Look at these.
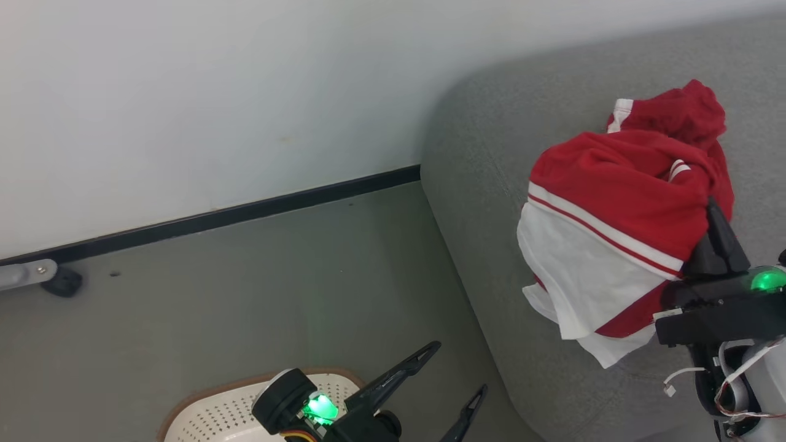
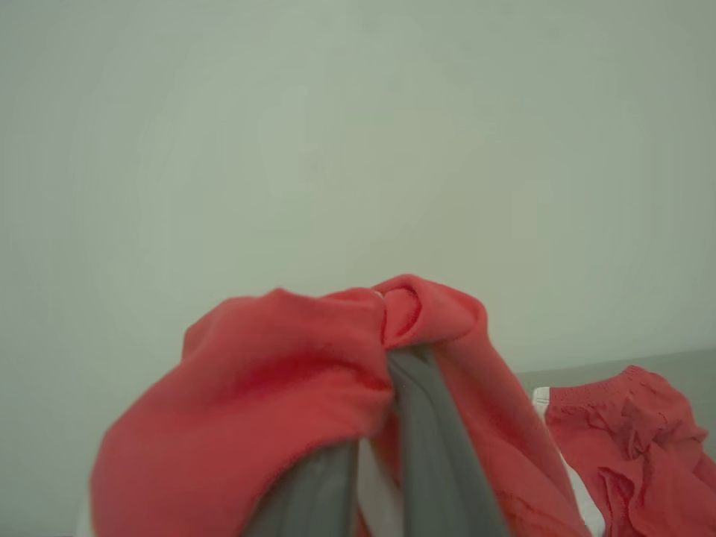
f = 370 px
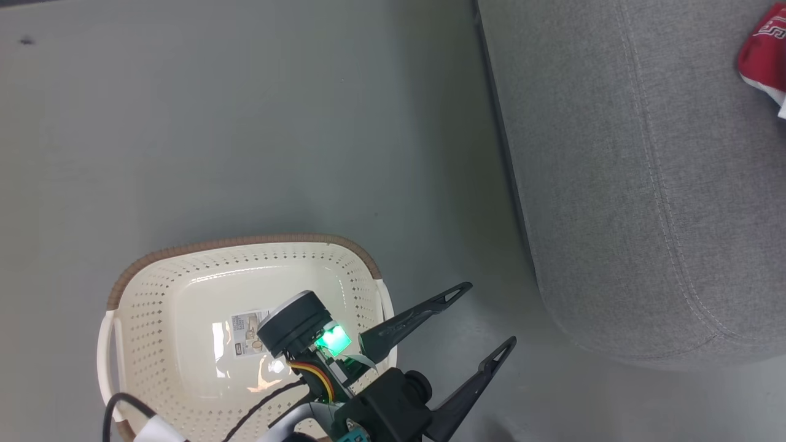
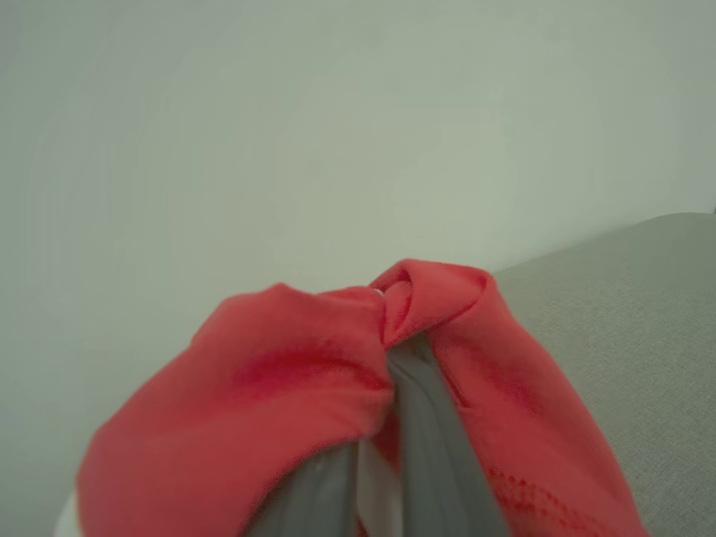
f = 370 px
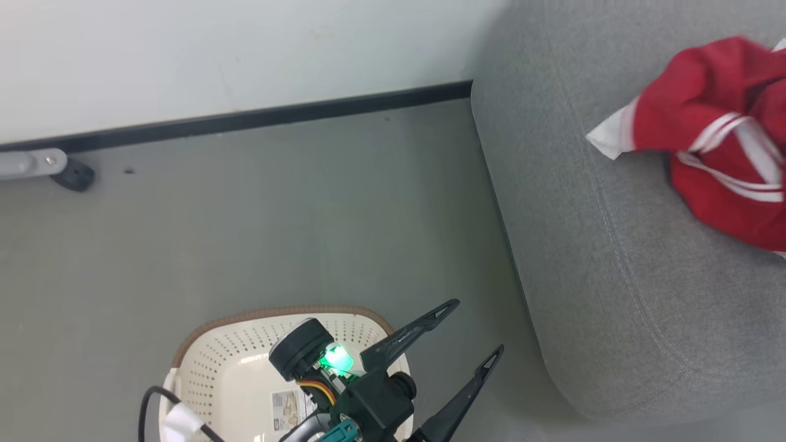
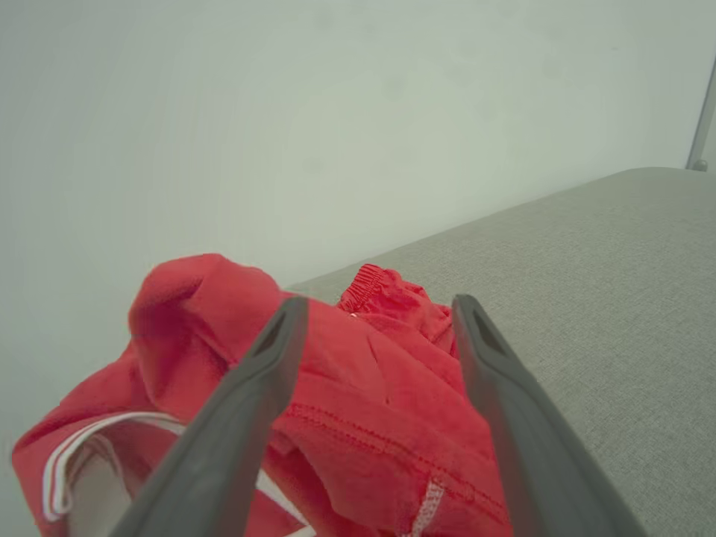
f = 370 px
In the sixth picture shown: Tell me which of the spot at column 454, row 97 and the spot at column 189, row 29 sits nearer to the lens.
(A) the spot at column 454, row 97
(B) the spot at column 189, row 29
(B)
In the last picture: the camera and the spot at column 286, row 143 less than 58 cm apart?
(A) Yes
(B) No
(A)
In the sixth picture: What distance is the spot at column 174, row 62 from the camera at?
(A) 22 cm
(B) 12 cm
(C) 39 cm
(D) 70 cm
(C)
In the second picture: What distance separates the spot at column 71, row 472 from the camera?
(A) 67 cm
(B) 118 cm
(A)
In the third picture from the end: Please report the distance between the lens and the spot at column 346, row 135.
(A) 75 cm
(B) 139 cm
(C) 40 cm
(C)
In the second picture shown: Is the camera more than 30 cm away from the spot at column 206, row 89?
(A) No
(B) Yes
(B)
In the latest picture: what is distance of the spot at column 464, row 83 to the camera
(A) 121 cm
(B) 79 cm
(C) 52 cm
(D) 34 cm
(C)
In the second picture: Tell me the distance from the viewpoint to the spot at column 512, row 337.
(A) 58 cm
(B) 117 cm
(A)
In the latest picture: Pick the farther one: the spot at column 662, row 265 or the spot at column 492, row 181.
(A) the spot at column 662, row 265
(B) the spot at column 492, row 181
(B)
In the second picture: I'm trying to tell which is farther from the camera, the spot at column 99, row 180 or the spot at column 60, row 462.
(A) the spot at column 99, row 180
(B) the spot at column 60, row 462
(B)
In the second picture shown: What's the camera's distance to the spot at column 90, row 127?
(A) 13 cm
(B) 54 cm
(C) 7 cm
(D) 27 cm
(B)
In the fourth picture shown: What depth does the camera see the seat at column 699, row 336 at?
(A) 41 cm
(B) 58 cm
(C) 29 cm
(C)
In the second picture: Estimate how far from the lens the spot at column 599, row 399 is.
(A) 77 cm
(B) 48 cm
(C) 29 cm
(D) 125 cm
(C)
